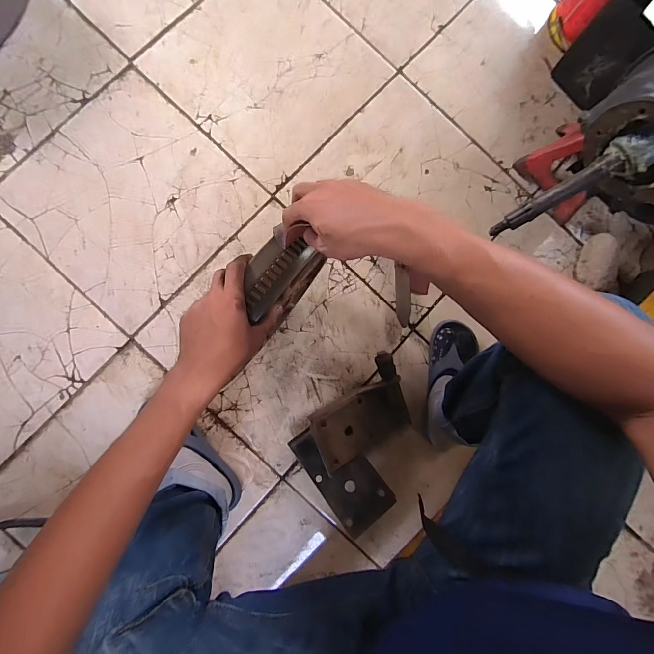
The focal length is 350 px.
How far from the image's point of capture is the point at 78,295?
69.6cm

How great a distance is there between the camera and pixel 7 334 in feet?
2.23

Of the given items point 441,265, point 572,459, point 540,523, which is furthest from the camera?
point 540,523

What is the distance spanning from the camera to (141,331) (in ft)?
2.30

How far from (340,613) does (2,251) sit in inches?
33.77

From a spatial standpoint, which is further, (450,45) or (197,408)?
(450,45)

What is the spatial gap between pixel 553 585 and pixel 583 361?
29.5cm

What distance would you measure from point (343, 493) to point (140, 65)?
959 mm

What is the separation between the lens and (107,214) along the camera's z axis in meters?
0.71

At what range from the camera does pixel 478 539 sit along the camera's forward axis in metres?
0.40

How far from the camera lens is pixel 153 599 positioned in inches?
10.88

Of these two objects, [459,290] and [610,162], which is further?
[610,162]

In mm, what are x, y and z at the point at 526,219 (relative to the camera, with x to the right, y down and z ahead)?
(303, -163, 534)

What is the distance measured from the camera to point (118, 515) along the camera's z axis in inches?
10.19

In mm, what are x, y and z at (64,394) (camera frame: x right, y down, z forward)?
(-507, 129, 679)

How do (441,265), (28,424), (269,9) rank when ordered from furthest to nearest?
(269,9)
(28,424)
(441,265)

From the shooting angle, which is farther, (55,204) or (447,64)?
(447,64)

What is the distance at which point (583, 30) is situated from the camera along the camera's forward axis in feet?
2.39

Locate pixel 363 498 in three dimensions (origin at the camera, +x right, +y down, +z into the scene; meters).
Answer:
(0.067, 0.314, 0.644)

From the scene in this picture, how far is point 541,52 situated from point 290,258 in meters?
0.88

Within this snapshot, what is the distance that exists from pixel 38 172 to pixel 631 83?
100.8 centimetres

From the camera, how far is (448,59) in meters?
0.79

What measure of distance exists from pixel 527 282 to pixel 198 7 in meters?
0.92
